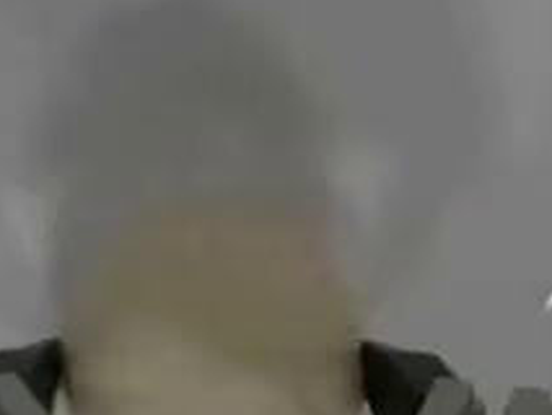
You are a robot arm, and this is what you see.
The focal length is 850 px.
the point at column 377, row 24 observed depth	0.247 meters
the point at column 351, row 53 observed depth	0.247 meters
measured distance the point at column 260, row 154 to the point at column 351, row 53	0.039 meters
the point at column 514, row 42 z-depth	0.259 meters
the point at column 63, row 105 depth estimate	0.232 meters
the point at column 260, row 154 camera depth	0.244 meters
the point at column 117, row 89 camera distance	0.234 meters
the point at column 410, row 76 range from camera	0.252 meters
